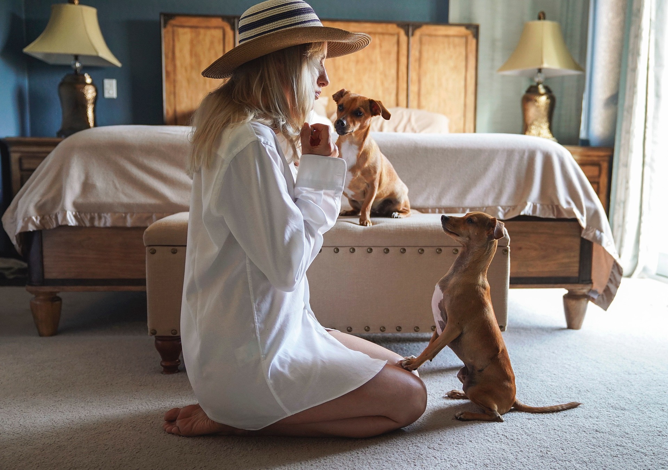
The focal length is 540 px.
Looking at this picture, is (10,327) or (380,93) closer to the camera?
(10,327)

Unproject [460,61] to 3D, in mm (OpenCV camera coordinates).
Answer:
(1038, -1423, 4422)

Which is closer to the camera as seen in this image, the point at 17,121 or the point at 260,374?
the point at 260,374

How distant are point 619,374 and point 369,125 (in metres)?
1.17

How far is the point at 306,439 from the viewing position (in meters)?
1.32

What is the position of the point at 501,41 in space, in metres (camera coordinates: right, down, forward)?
(1.40, -1.61, 4.49)

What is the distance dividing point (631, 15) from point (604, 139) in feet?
2.54

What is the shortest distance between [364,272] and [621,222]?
2.37 meters

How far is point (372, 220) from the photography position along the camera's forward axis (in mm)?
1869

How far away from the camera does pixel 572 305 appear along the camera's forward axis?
7.52 ft

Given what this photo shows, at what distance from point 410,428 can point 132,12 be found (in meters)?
4.01

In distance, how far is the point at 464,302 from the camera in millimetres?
1393

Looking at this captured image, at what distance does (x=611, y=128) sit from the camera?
11.8 ft

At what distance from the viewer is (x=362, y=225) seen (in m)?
1.80

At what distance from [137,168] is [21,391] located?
91 centimetres

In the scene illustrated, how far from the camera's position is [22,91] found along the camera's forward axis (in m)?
4.07

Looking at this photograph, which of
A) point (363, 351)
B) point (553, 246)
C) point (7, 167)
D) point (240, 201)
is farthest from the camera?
point (7, 167)

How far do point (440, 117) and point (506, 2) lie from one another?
1.16 m

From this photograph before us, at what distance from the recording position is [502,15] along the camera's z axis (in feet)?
14.6

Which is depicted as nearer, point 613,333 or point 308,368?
point 308,368

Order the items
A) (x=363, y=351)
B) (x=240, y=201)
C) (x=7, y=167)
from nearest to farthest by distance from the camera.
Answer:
(x=240, y=201) → (x=363, y=351) → (x=7, y=167)

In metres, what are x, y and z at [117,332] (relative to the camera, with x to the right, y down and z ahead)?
(-0.90, 0.41, 2.25)

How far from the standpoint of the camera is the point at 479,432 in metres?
1.36
